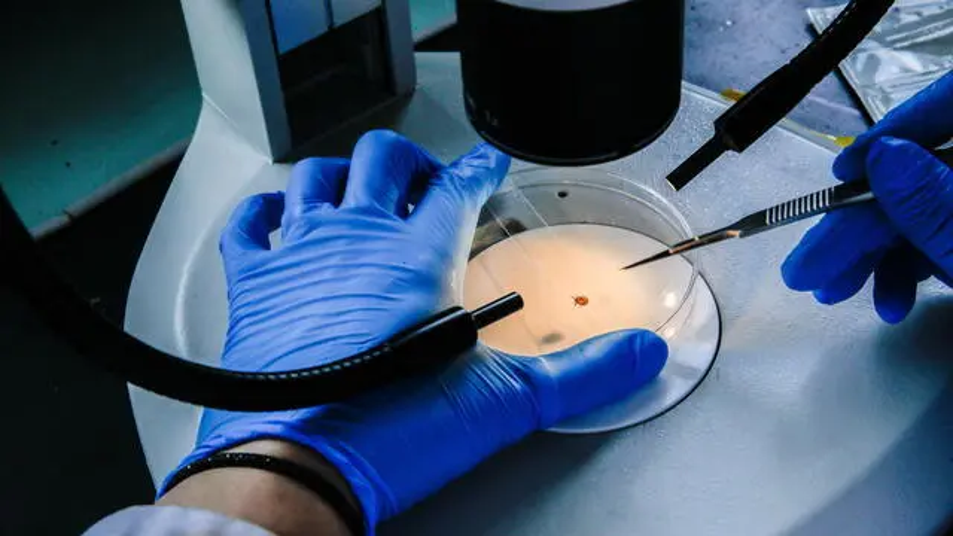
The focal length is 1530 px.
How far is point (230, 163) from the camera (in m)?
0.638
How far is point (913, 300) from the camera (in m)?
0.557
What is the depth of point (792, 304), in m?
0.570
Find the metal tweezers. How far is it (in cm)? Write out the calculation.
Location: (783, 213)
Edge pixels: (626, 267), (950, 157)
Size in pixels = sqrt((950 - 626)^2 + (267 - 157)^2) = 342 px
Physical size: about 12.3 cm
Depth = focal length * physical size / size in pixels = 1530 * 12.3 / 342 = 55.0 cm
